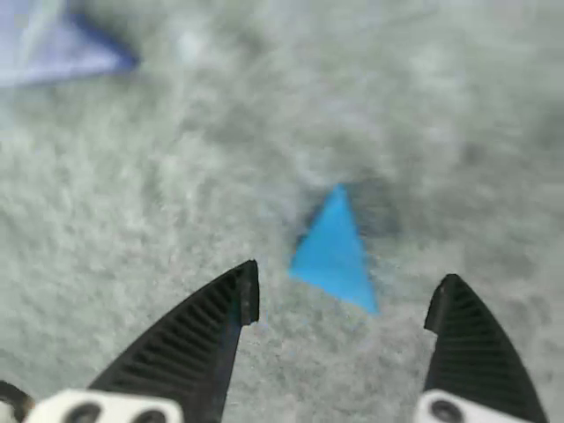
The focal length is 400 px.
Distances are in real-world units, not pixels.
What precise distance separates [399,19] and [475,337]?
0.266ft

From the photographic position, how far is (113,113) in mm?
119

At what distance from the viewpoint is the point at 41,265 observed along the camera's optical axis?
150 millimetres

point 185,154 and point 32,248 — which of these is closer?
point 185,154

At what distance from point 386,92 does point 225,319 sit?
75 millimetres

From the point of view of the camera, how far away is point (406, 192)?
0.409 ft

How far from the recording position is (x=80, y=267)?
0.488 feet

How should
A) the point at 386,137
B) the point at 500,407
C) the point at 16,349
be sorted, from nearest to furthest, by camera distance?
1. the point at 500,407
2. the point at 386,137
3. the point at 16,349

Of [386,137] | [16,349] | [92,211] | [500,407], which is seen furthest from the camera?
[16,349]

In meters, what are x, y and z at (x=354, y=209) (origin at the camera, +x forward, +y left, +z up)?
(0.129, -0.021, 0.001)

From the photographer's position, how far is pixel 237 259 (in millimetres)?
142

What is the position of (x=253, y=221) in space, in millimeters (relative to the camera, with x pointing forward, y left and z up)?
(134, 13, -3)

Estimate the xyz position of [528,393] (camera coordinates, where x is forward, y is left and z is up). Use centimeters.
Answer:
(7.9, -4.7, -3.6)

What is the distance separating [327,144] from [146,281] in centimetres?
8.6

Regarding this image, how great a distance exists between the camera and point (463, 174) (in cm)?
12.0

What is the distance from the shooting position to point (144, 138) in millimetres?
123

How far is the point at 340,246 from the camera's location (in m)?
0.132

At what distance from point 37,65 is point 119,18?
2.6cm

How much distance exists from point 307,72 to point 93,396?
0.299 feet

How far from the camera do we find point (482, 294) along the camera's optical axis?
5.56 inches

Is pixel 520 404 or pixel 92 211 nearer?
pixel 520 404

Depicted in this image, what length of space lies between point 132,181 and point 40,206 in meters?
0.036

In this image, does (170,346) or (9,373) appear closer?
(170,346)
